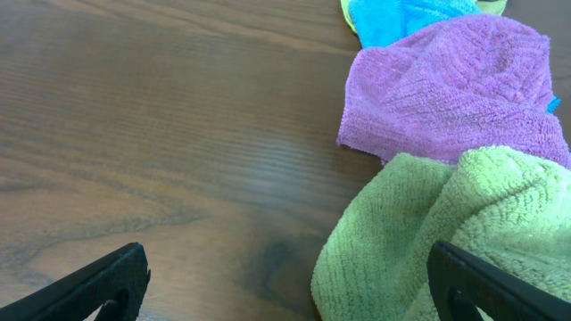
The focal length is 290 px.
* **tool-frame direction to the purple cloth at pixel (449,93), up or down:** up
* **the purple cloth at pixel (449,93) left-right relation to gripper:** right
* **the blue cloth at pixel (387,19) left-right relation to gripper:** right
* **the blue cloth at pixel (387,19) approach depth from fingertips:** 226 millimetres
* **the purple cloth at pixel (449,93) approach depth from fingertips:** 116 millimetres
